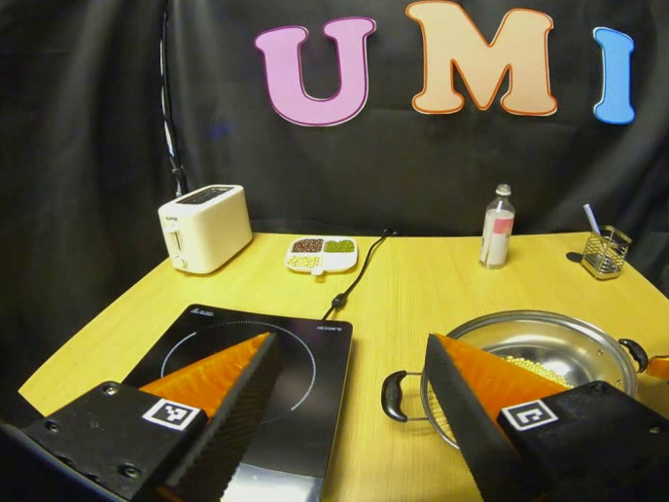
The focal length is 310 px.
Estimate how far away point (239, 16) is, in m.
0.621
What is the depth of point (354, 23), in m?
0.592
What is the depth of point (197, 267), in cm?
58.0
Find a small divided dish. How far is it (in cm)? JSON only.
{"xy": [321, 255], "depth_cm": 65.0}
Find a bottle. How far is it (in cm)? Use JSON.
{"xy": [497, 226], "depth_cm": 57.1}
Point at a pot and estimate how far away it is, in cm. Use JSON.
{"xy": [539, 344], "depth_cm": 31.7}
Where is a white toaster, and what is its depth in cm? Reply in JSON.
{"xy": [204, 228], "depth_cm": 58.0}
